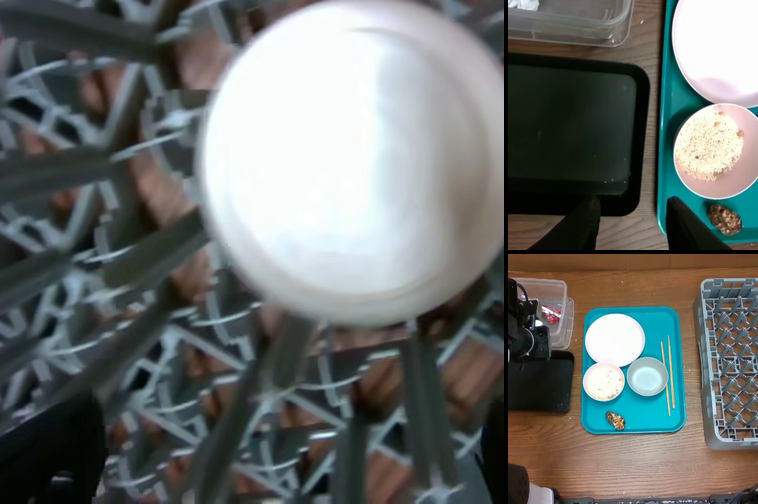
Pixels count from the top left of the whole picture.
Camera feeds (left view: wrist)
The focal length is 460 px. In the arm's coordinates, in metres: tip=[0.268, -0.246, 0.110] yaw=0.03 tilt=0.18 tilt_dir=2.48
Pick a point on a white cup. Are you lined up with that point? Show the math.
White cup: at (364, 154)
Going straight down, the gripper lands at: (326, 260)
Error right in the picture ≈ 0.013 m
Error up in the picture ≈ 0.055 m
Picture right, in the arm's axes = (cos(yaw), sin(yaw)) = (cos(0.03), sin(0.03)) = (1.000, 0.030)
Picture up, in the arm's axes = (-sin(yaw), cos(yaw)) = (-0.030, 1.000)
Move = error right × picture right + error up × picture up = 0.013 × (1.000, 0.030) + 0.055 × (-0.030, 1.000) = (0.011, 0.055) m
Goal = tip + move = (0.268, -0.246) + (0.011, 0.055) = (0.279, -0.191) m
Length of the move = √(0.011² + 0.055²) = 0.056 m
Lined up (within 0.02 m)? 0.056 ≥ 0.02, so no
